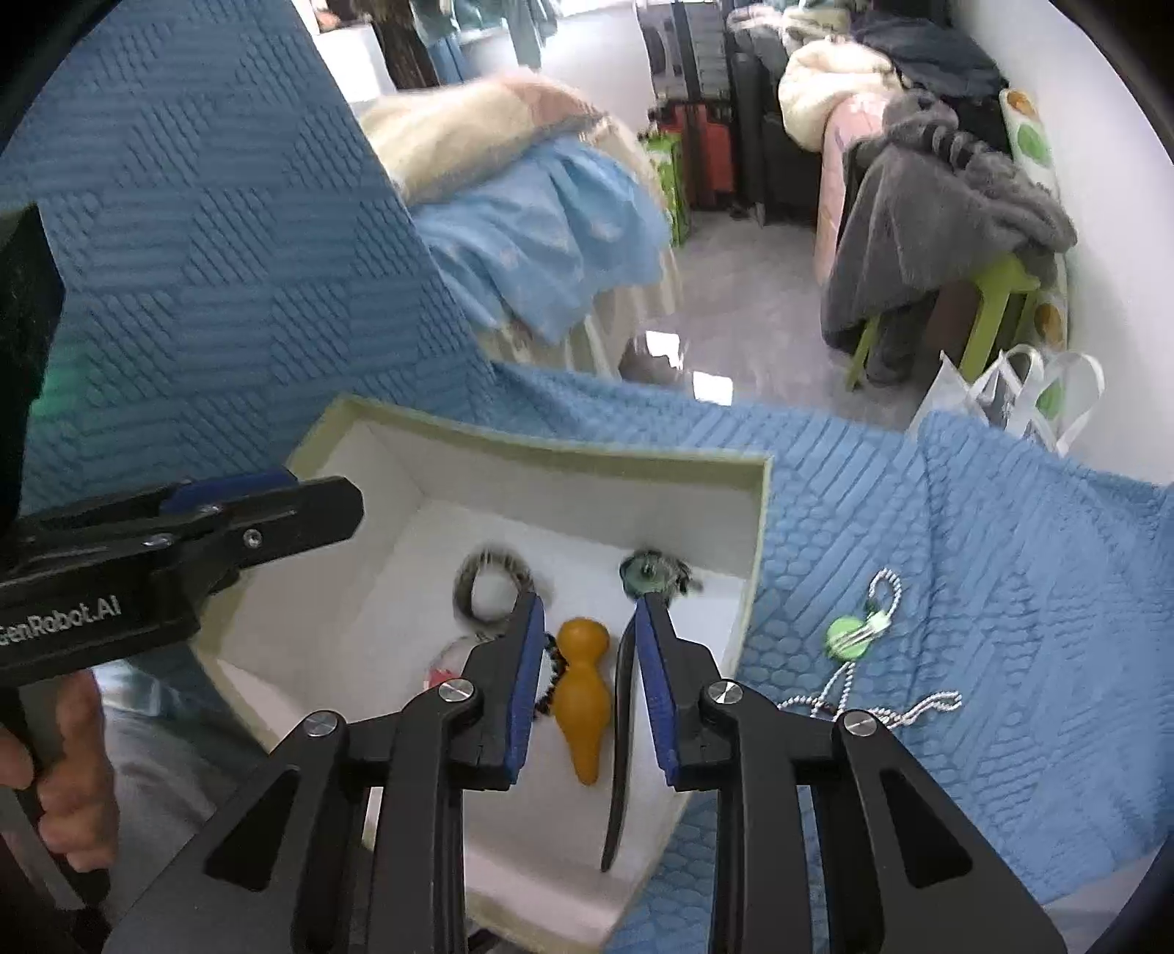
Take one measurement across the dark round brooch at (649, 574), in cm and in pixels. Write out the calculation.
Physical span ≈ 4.7 cm
Opposite edges: (619, 570), (701, 583)
Span in the image = √((701 - 619)² + (583 - 570)²) = 83 px
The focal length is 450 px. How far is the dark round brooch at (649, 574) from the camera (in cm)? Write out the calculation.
Distance from the camera = focal length × physical span / span in the image = 450 × 4.7 / 83 = 25.5 cm
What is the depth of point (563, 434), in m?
0.333
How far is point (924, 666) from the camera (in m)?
0.177
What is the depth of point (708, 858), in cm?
15.9
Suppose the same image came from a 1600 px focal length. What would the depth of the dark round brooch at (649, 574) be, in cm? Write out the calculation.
Distance from the camera = focal length × physical span / span in the image = 1600 × 4.7 / 83 = 90.6 cm
